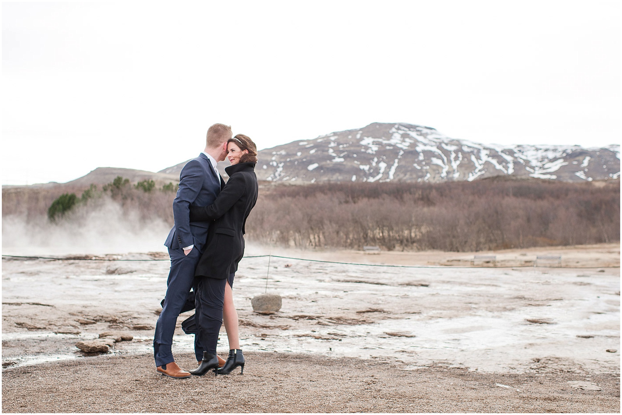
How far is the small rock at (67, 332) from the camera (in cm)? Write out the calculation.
Opposite edges: (54, 331), (80, 332)
Physical span ≈ 34.8 cm
Span in pixels = √((80 - 54)² + (332 - 331)²) = 26 px
Focal length ≈ 560 px
Distance = focal length × physical span / span in pixels = 560 × 34.8 / 26 = 749.5 cm
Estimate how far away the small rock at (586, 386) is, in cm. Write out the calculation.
Opposite edges: (567, 383), (600, 387)
Physical span ≈ 33.3 cm
Span in pixels = √((600 - 567)² + (387 - 383)²) = 33 px
Distance = focal length × physical span / span in pixels = 560 × 33.3 / 33 = 565.1 cm
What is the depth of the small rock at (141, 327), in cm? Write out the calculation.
Opposite edges: (131, 328), (153, 327)
Physical span ≈ 31.8 cm
Span in pixels = √((153 - 131)² + (328 - 327)²) = 22 px
Distance = focal length × physical span / span in pixels = 560 × 31.8 / 22 = 809.5 cm
